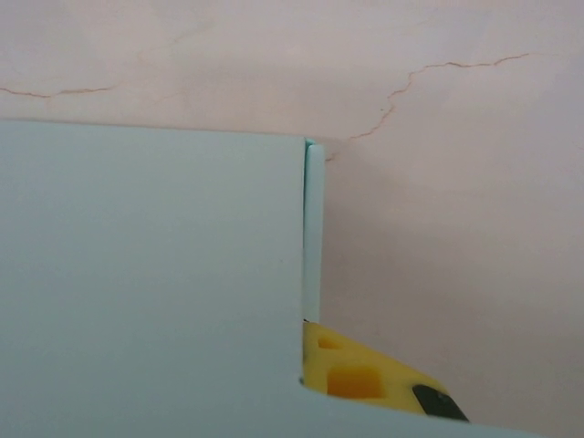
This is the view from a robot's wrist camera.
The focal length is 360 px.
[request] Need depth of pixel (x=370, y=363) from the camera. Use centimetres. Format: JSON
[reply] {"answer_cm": 7.1}
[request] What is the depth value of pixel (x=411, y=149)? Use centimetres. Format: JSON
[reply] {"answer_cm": 17.4}
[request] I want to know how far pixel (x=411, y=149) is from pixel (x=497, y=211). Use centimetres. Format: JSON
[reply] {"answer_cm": 4.8}
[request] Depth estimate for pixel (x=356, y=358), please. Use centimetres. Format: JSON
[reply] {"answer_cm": 7.4}
